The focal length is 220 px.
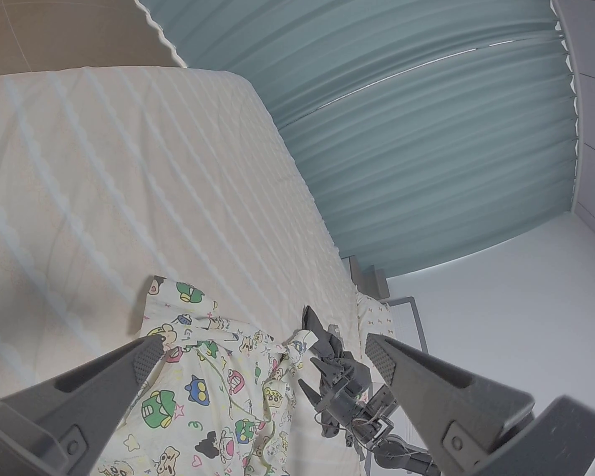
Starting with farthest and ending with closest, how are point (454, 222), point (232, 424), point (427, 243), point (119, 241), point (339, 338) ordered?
point (427, 243) > point (454, 222) > point (339, 338) > point (232, 424) > point (119, 241)

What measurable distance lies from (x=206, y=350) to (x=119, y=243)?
8.03 inches

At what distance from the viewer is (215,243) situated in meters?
0.420

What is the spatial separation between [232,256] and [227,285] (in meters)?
0.070

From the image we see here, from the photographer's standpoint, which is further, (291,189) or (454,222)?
(454,222)

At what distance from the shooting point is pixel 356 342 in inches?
50.44

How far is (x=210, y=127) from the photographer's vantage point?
1.698ft

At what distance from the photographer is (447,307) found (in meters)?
1.586

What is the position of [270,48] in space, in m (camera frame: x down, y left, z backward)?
(-1.140, 0.123, -1.027)

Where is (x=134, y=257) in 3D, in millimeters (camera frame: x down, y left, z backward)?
(29, 224, -248)

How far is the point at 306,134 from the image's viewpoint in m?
1.350

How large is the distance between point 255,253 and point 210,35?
4.760ft

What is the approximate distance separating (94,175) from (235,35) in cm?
139.3

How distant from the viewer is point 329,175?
4.983ft

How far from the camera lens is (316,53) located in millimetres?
1036

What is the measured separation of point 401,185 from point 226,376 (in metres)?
1.605

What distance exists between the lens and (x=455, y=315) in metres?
1.498

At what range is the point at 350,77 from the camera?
1.108 meters

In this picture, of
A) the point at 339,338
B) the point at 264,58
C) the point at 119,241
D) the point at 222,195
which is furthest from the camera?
the point at 264,58

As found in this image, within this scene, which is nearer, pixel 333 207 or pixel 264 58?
pixel 264 58

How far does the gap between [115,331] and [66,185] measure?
196mm

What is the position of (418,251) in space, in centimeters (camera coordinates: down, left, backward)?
(12.4, -110.7, -188.0)

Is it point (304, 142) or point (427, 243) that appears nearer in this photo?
point (304, 142)
